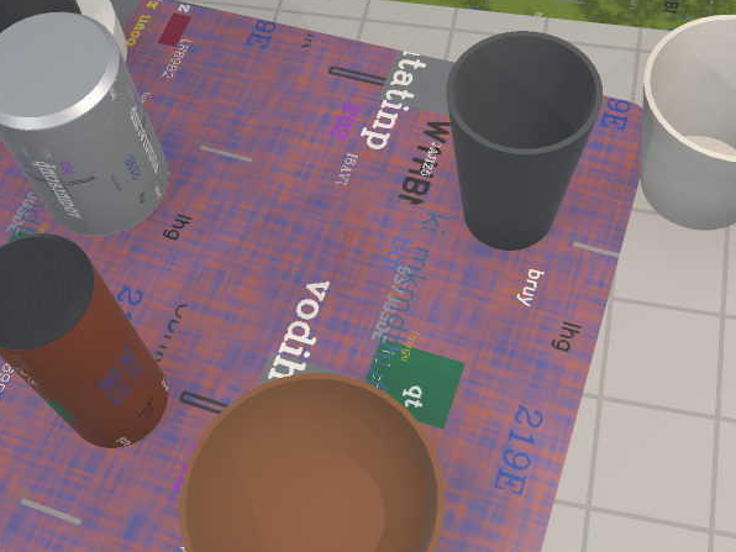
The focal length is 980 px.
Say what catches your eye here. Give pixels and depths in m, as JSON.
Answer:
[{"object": "bowl", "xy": [313, 489], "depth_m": 0.478}, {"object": "cup", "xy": [525, 112], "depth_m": 0.513}, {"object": "can", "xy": [68, 338], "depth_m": 0.390}]

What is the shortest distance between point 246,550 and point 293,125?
25.3cm

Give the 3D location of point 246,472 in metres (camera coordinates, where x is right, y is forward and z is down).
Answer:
(-0.059, 0.477, 0.096)

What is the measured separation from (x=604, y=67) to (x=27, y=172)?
339 millimetres

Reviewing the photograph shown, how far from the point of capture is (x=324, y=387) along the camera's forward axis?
472 mm

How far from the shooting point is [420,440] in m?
0.453

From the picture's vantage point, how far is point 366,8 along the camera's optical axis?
2.056ft

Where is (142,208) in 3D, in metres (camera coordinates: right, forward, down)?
(-0.127, 0.549, -0.038)

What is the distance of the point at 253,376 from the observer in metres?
0.512

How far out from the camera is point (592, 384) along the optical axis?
19.67 inches

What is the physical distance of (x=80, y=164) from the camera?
494 mm

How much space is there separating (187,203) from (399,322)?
14.6 cm

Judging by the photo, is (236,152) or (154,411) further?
(236,152)

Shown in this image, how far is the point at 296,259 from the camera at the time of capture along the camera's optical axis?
0.543 metres

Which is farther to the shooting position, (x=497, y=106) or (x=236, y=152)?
(x=236, y=152)

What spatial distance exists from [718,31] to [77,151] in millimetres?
329

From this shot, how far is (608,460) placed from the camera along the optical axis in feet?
1.579
